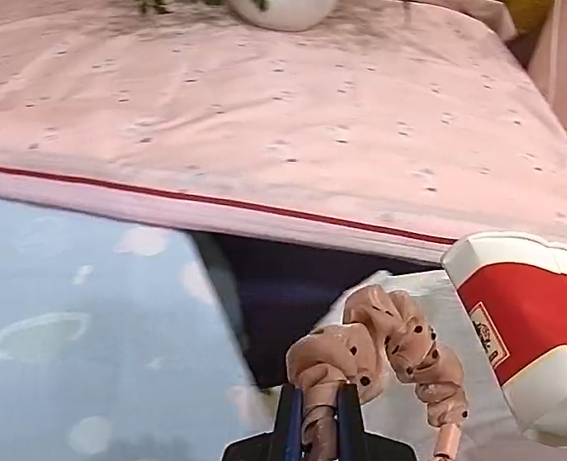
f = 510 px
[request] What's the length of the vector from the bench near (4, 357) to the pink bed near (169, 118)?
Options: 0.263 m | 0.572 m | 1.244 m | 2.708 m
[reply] 0.263 m
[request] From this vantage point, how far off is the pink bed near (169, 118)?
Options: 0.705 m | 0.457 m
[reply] 0.457 m
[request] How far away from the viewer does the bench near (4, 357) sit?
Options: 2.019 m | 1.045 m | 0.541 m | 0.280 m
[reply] 0.280 m
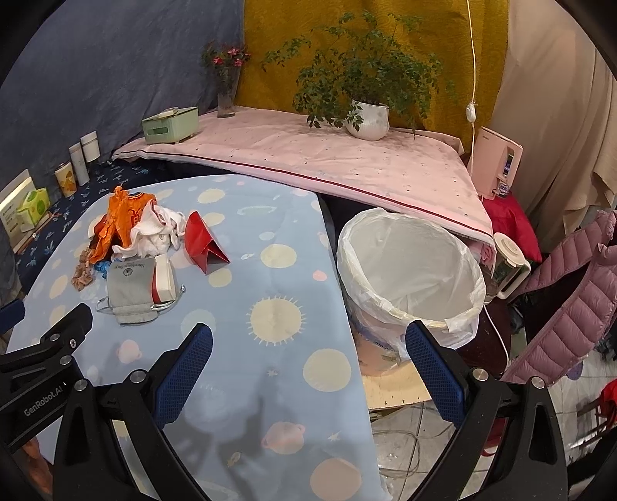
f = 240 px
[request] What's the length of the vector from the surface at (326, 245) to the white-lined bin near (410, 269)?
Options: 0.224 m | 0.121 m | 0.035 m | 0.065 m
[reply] 0.224 m
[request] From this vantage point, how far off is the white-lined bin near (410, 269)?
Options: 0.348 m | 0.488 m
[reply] 0.488 m
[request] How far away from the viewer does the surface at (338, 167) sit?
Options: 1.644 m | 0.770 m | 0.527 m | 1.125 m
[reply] 0.527 m
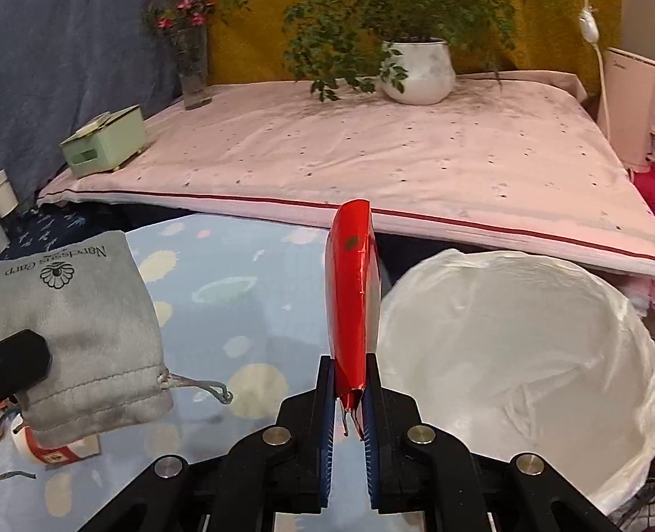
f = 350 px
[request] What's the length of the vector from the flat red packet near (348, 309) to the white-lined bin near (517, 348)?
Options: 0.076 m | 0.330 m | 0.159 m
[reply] 0.330 m
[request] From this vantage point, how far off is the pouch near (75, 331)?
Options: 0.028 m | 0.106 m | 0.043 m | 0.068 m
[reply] 0.106 m
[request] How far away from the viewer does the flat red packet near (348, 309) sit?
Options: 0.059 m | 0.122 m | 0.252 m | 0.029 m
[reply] 0.122 m
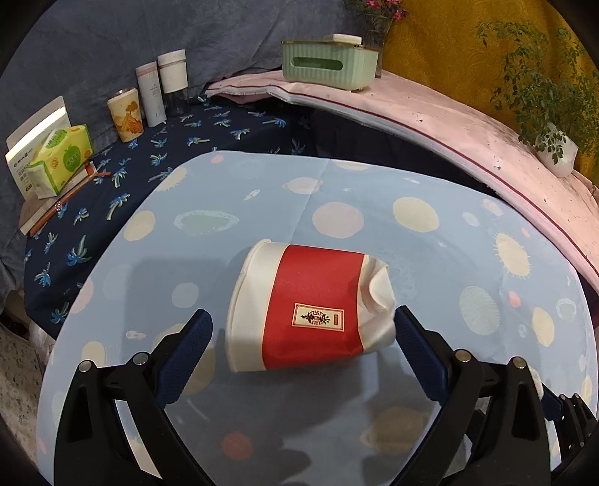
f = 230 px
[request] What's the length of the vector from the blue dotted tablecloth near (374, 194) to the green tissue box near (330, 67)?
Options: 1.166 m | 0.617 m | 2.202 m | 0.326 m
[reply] 0.326 m
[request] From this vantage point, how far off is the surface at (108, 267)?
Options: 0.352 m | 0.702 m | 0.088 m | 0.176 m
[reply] 0.176 m
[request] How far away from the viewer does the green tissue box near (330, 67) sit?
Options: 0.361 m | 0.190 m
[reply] 0.361 m
